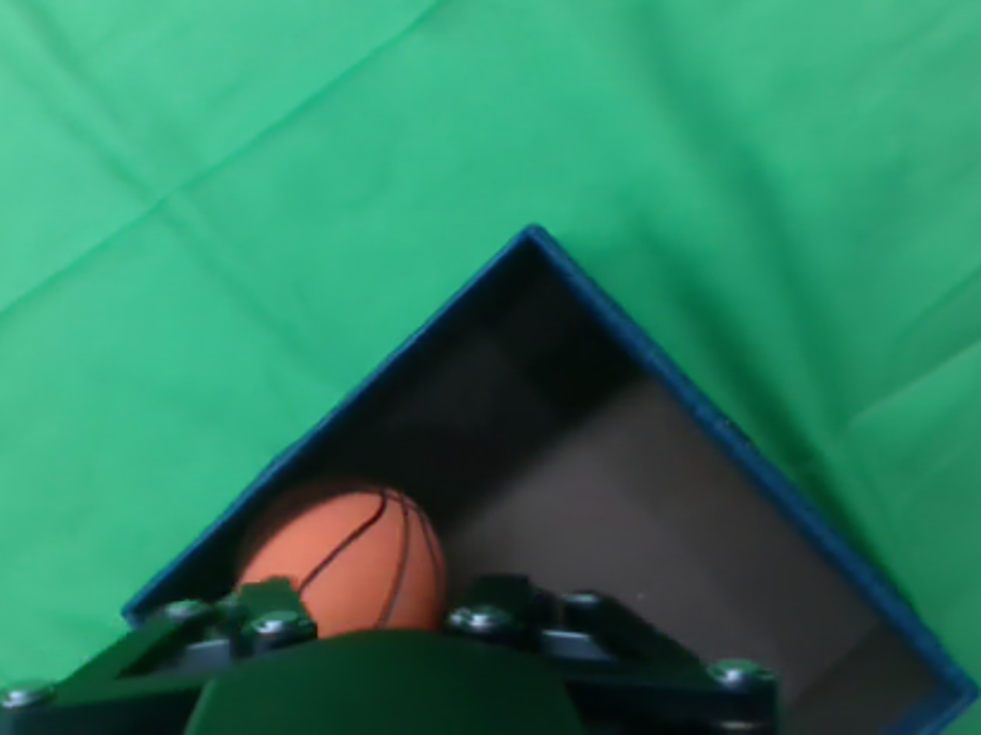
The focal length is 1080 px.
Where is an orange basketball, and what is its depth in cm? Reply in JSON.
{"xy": [349, 542], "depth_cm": 28.6}
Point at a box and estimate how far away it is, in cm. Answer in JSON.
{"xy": [593, 485], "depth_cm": 33.0}
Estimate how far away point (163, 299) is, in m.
0.361
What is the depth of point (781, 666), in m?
0.319
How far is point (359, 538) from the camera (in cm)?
28.8
